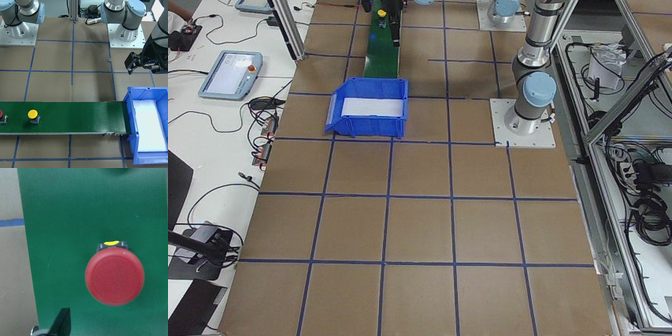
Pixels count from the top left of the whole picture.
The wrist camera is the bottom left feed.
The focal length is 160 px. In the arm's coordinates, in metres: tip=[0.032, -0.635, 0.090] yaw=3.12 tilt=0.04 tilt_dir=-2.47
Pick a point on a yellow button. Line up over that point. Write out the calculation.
Yellow button: pixel (112, 243)
Spot straight below the gripper: (117, 303)
Error right in the image ≈ -0.003 m
Error up in the image ≈ 0.067 m
Image right, in the arm's axes = (cos(yaw), sin(yaw)) = (cos(3.12), sin(3.12)) = (-1.000, 0.022)
Image up, in the arm's axes = (-sin(yaw), cos(yaw)) = (-0.022, -1.000)
Move = error right * image right + error up * image up = -0.003 * (-1.000, 0.022) + 0.067 * (-0.022, -1.000) = (0.002, -0.067) m
Goal = tip + move = (0.032, -0.635) + (0.002, -0.067) = (0.034, -0.702) m
Distance to move = sqrt(0.002^2 + (-0.067)^2) = 0.067 m
Lined up before the move (within 0.02 m)? 0.067 >= 0.02, so no
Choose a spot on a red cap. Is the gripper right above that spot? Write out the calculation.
Red cap: pixel (115, 278)
Spot straight below the gripper: (117, 303)
Error right in the image ≈ -0.004 m
Error up in the image ≈ 0.037 m
Image right, in the arm's axes = (cos(yaw), sin(yaw)) = (cos(3.12), sin(3.12)) = (-1.000, 0.022)
Image up, in the arm's axes = (-sin(yaw), cos(yaw)) = (-0.022, -1.000)
Move = error right * image right + error up * image up = -0.004 * (-1.000, 0.022) + 0.037 * (-0.022, -1.000) = (0.003, -0.037) m
Goal = tip + move = (0.032, -0.635) + (0.003, -0.037) = (0.035, -0.672) m
Distance to move = sqrt(0.003^2 + (-0.037)^2) = 0.037 m
Lined up (within 0.02 m)? 0.037 >= 0.02, so no
